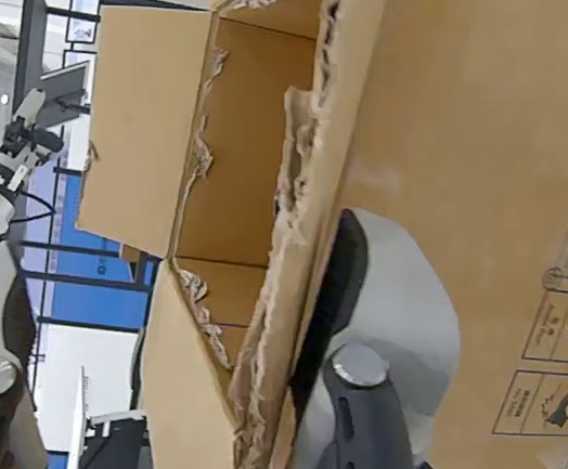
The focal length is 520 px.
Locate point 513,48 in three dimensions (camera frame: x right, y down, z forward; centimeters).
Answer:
(7.8, -6.4, 19.3)

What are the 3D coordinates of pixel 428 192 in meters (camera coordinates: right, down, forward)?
(0.050, -0.014, 0.198)

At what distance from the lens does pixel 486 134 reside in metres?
0.199

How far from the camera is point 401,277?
0.098 meters

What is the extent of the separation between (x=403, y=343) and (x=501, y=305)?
0.495ft

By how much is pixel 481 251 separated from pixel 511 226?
1.5cm

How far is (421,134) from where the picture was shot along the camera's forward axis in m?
0.190

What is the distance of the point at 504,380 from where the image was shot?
0.241 m

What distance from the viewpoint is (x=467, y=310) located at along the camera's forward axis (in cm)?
22.2

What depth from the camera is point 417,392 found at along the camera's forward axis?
0.091 meters

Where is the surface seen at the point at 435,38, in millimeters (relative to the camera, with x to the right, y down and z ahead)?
(48, -64, 181)

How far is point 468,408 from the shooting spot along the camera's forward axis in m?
0.239

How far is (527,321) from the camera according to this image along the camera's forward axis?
23.5 centimetres

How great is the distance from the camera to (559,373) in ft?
0.823
